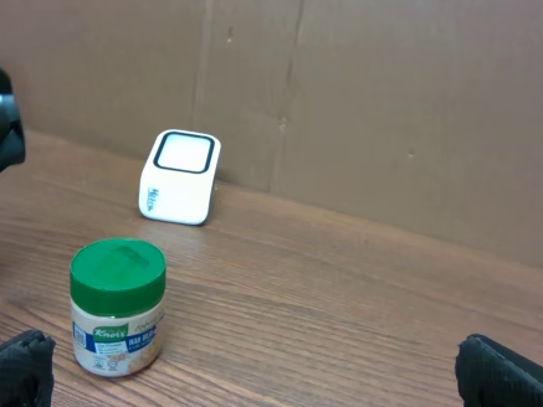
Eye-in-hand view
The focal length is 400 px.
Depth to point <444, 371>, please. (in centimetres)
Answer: 36.0 cm
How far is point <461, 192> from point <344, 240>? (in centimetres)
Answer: 18.6 cm
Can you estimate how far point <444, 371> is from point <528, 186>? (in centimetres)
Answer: 32.8 cm
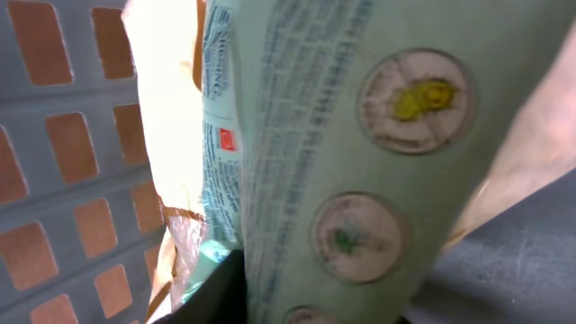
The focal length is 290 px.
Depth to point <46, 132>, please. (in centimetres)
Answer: 10.5 cm
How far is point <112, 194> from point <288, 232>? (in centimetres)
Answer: 10.4 cm
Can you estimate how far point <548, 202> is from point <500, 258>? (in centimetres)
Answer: 2.1 cm
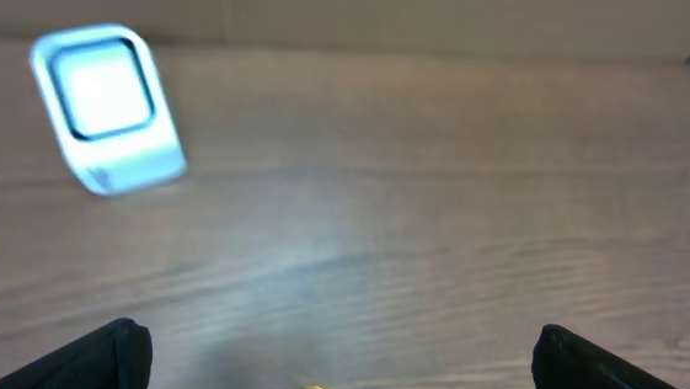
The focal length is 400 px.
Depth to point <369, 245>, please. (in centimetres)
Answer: 41.2 cm
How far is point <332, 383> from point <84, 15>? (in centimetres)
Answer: 44.7 cm
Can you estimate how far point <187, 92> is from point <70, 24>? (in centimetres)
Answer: 14.1 cm
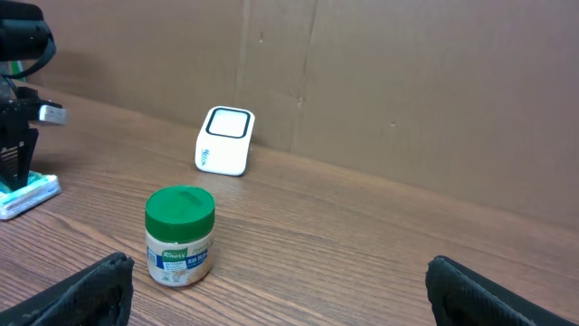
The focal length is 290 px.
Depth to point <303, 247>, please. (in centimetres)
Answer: 38.4 cm
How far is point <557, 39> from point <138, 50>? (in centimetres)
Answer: 81.5 cm
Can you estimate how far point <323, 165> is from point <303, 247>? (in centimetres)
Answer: 27.3 cm
